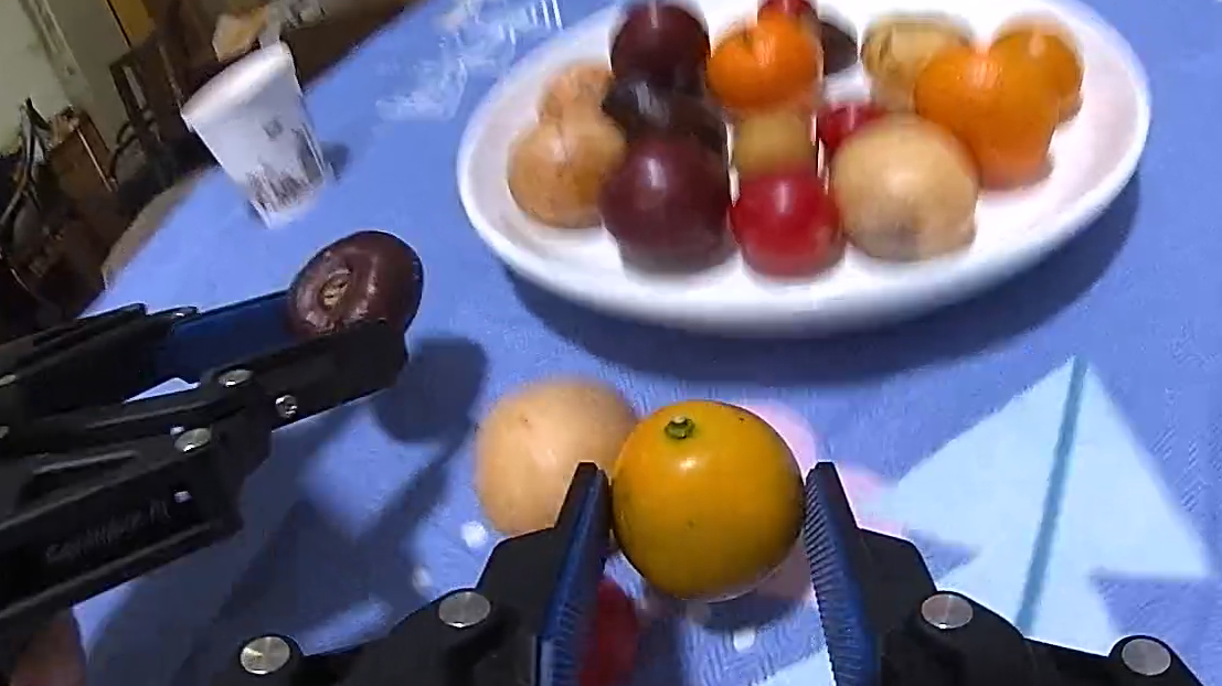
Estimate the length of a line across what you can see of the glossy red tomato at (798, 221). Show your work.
Physical size ≈ 2.9 cm
Edge pixels: (735, 237), (838, 212)
Size in the image = sqrt((838 - 735)^2 + (237 - 212)^2) = 106 px
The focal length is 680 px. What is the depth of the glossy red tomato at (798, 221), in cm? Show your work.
Distance = focal length * physical size / size in the image = 680 * 2.9 / 106 = 18.6 cm
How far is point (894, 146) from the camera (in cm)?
18.2
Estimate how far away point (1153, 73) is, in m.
0.252
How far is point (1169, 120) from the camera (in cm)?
22.7
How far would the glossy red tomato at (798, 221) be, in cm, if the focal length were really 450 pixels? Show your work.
Distance = focal length * physical size / size in the image = 450 * 2.9 / 106 = 12.3 cm
